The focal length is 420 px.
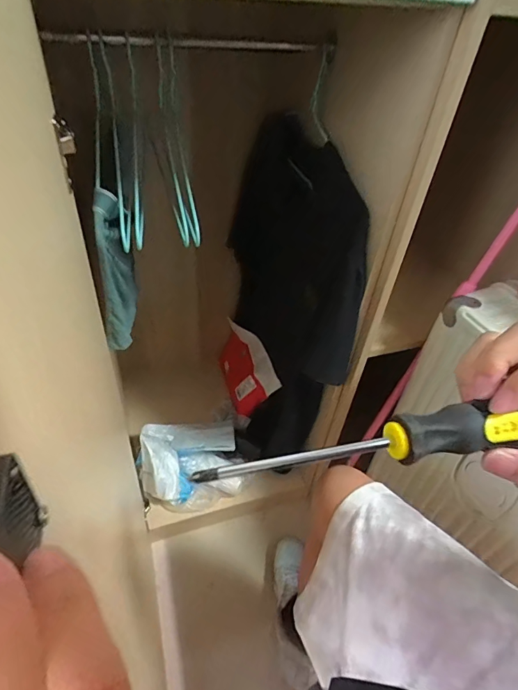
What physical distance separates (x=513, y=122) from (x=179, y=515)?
0.980m

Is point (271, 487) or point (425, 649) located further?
point (271, 487)

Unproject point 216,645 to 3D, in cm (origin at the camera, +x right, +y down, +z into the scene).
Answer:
(-9.0, 64.4, 90.0)

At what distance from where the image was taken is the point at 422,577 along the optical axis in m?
0.482

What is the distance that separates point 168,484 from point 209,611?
295 mm

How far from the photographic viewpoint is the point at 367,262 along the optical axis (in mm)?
902

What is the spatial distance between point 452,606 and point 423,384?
387 mm

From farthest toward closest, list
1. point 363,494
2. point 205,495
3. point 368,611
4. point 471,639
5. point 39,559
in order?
point 205,495, point 363,494, point 368,611, point 471,639, point 39,559

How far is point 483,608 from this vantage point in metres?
0.440

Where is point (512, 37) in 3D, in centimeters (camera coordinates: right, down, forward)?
(24.1, -29.2, 40.0)

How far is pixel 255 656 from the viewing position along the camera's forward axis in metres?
0.899

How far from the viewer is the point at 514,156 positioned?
76.8 cm

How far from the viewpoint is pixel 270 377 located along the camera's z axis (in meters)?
1.113

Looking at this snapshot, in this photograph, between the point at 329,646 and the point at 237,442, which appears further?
the point at 237,442

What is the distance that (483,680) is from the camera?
394 mm

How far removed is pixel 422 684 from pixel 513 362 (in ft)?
1.257

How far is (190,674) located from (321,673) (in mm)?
510

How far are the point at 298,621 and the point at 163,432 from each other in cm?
57.8

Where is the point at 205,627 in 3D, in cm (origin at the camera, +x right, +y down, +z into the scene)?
(-11.6, 61.7, 92.0)

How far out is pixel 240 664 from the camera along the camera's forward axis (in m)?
0.884

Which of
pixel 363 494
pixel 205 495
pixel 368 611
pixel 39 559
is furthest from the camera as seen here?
pixel 205 495

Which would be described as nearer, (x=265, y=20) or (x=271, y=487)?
(x=265, y=20)

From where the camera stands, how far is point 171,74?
23.18 inches
